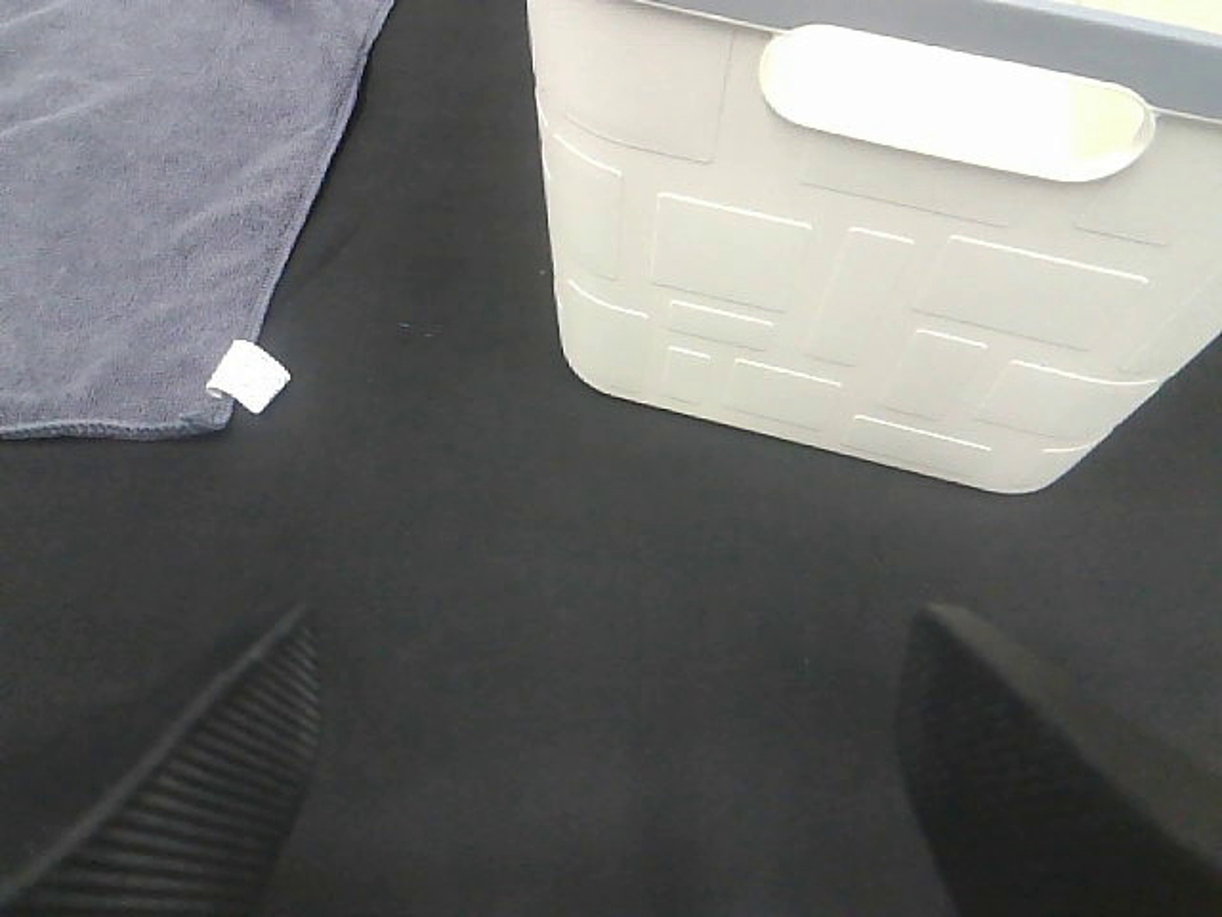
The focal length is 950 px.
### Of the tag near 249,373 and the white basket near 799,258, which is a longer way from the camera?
The tag.

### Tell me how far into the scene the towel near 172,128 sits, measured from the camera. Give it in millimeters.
468mm.

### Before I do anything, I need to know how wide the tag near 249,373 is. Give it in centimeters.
2.7cm.

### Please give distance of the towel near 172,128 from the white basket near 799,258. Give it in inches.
13.3in.

